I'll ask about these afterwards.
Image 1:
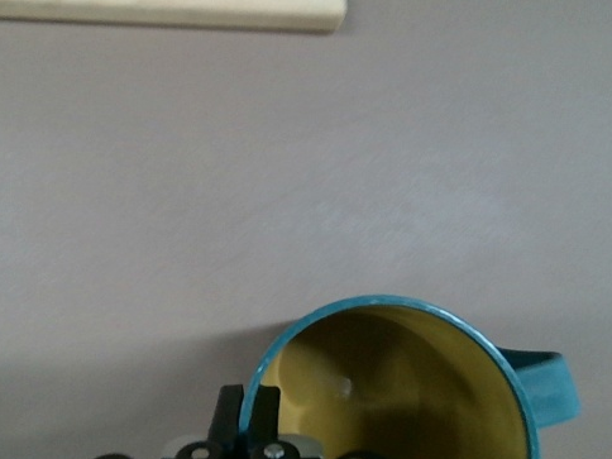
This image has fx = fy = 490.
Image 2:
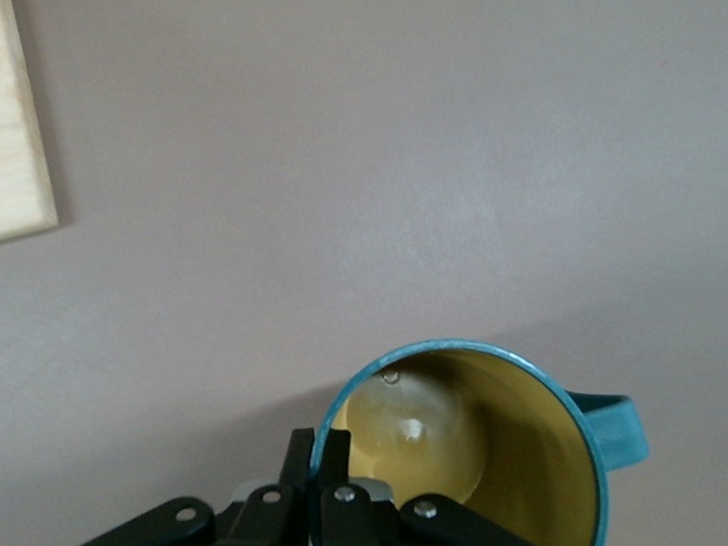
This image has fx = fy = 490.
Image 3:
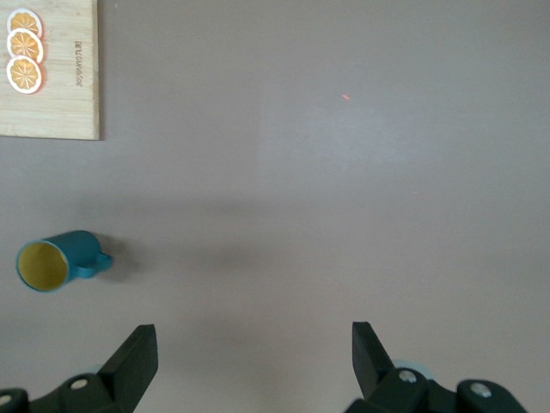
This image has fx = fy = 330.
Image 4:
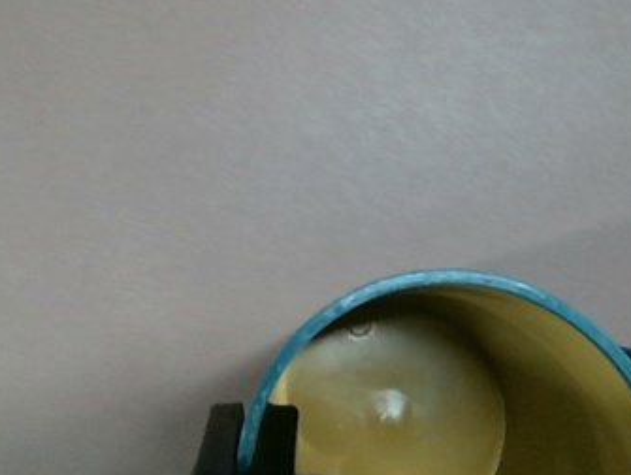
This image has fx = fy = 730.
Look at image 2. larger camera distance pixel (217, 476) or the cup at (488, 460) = pixel (217, 476)
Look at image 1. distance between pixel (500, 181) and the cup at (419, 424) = 5.3 inches
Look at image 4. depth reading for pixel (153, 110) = 10.1 inches
